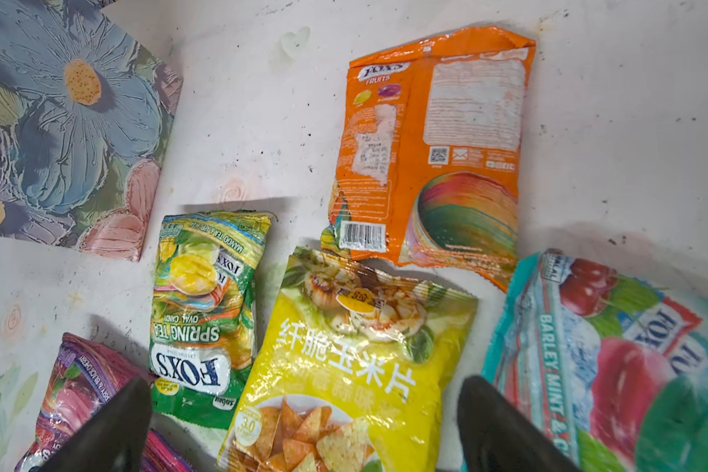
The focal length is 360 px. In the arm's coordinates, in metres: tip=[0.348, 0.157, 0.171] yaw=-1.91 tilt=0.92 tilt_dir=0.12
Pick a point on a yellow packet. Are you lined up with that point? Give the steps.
Yellow packet: pixel (346, 380)
Where the gripper would land, going straight down: (426, 353)
Offset right in the picture ≈ -0.049 m
Offset up in the picture ≈ -0.016 m
Picture right, in the arm's axes = (cos(yaw), sin(yaw)) = (cos(-1.91), sin(-1.91)) = (-0.333, -0.943)
Picture up, in the arm's axes = (-sin(yaw), cos(yaw)) = (0.943, -0.333)
Move = offset right × picture right + offset up × picture up = -0.049 × (-0.333, -0.943) + (-0.016) × (0.943, -0.333) = (0.001, 0.052) m
New position = tip + move = (0.348, 0.157) + (0.001, 0.052) = (0.349, 0.209) m
Length of the move = √(0.001² + 0.052²) = 0.052 m
Lined up (within 0.02 m)? 0.052 ≥ 0.02, so no
